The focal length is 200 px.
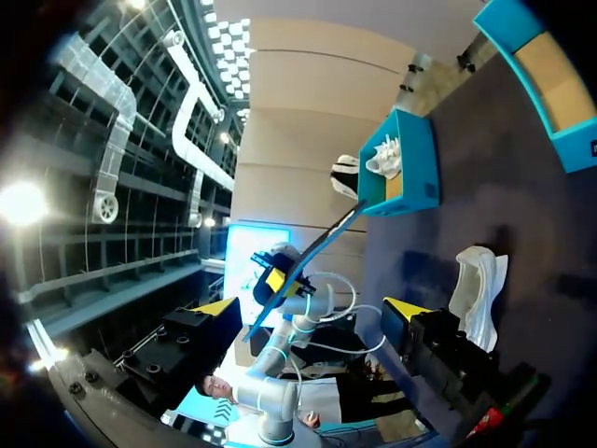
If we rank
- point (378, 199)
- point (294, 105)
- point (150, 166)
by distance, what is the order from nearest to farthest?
1. point (378, 199)
2. point (294, 105)
3. point (150, 166)

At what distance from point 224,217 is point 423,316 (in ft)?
24.029

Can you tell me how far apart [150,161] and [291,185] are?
163.72 inches

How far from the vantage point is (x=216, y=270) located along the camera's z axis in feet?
18.447

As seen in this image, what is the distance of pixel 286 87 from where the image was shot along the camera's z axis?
184.7 cm

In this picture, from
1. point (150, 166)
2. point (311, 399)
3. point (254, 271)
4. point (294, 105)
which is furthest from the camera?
point (150, 166)

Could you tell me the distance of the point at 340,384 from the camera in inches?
43.47

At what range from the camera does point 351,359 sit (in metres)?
2.159

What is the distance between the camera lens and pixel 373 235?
3.183 feet

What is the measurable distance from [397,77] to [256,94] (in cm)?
170.2

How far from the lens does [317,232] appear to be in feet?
7.171

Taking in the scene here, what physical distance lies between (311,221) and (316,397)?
172.4 centimetres

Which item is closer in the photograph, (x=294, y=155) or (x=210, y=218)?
(x=294, y=155)

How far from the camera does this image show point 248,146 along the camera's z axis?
2.077 m

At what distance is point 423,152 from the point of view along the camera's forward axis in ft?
1.604

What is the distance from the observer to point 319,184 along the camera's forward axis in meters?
2.187

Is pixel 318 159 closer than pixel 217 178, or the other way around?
pixel 318 159

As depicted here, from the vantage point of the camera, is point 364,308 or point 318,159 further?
point 318,159

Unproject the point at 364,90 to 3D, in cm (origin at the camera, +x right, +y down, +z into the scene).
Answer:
(62.5, -166.7, 185.8)

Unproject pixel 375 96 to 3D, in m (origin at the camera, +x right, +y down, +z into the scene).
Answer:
(0.782, -1.637, 1.926)

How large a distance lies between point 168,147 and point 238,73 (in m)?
2.784

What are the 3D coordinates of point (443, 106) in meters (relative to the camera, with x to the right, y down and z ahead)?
(0.414, -0.386, 0.424)

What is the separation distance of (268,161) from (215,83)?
4.704 m
